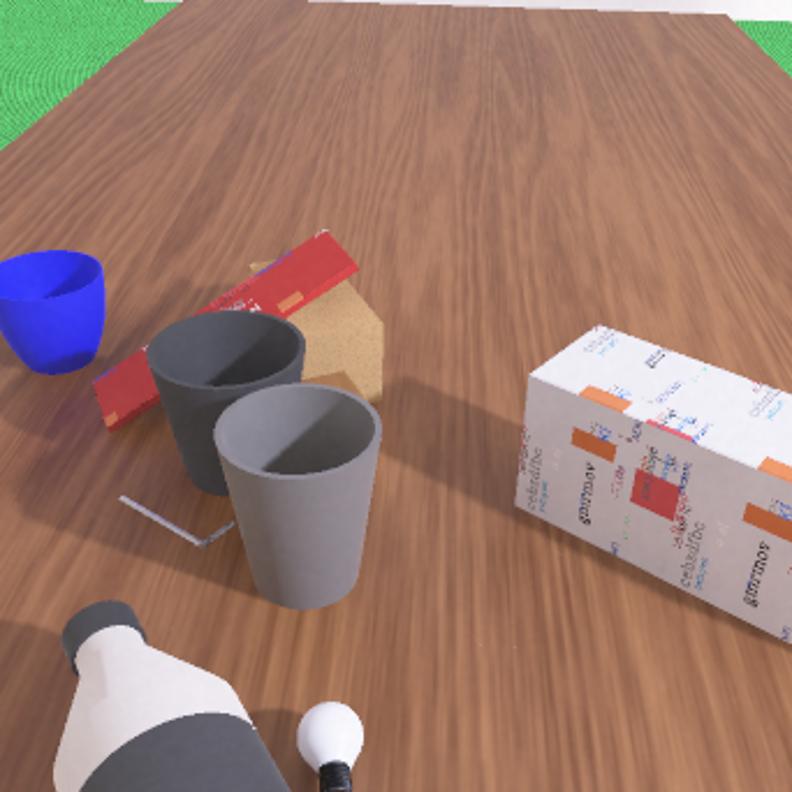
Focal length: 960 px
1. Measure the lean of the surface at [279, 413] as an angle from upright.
about 8°
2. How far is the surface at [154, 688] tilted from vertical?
about 84°
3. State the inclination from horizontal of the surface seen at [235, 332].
about 80°
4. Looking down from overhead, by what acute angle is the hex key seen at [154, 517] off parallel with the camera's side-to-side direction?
about 37°
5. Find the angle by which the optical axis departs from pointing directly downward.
about 57°
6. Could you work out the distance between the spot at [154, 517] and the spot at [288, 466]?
about 8.3 cm
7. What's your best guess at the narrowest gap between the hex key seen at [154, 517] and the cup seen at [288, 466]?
about 2.5 cm
